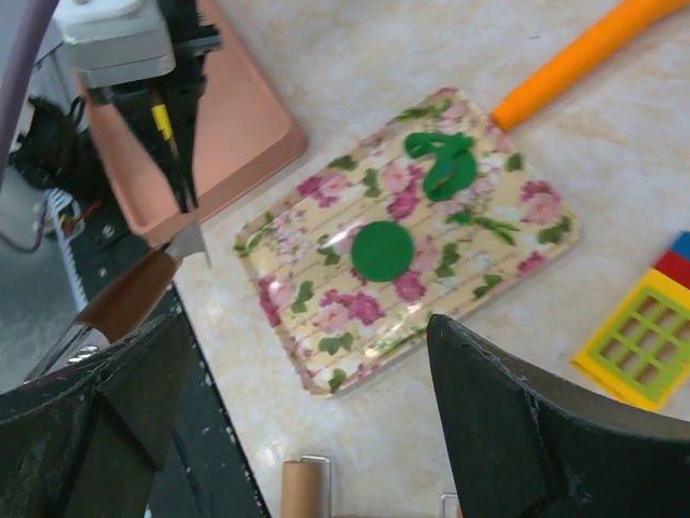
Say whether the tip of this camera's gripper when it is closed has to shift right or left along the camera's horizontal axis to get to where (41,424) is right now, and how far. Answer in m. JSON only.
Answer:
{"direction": "left", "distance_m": 0.033}

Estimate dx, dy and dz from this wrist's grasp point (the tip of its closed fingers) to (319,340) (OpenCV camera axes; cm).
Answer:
(-1.3, 6.0, 32.0)

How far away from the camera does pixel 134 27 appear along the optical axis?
18.7 centimetres

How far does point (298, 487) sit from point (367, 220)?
0.264 meters

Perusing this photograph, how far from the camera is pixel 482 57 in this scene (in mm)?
516

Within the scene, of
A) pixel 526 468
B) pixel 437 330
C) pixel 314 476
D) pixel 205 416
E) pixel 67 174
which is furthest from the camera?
pixel 67 174

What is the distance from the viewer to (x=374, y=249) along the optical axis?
475mm

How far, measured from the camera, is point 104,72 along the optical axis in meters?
0.199

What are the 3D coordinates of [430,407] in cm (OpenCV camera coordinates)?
(7.7, 13.4, 42.5)

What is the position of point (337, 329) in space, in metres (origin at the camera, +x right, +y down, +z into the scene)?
(-0.008, 0.071, 0.466)

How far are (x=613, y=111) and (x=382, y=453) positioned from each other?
1.278 feet

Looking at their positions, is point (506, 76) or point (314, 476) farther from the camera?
point (506, 76)

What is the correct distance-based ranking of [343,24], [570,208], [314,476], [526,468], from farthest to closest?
[343,24] → [570,208] → [314,476] → [526,468]

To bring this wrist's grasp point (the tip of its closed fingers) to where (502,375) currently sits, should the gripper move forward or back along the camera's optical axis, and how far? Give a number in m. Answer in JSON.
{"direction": "back", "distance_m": 0.051}

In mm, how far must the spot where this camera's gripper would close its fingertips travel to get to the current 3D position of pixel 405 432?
315

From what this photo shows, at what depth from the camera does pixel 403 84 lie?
53.4 cm

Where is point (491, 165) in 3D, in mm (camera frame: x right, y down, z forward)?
(145, -93, 474)

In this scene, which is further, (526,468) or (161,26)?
(161,26)

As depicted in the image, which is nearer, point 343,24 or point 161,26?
point 161,26

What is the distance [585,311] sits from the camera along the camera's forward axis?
41.4 cm

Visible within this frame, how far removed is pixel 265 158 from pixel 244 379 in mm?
244

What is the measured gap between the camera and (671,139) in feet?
1.434

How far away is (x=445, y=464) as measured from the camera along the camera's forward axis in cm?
40.8

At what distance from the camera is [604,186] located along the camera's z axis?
441 millimetres

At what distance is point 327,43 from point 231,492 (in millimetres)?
524
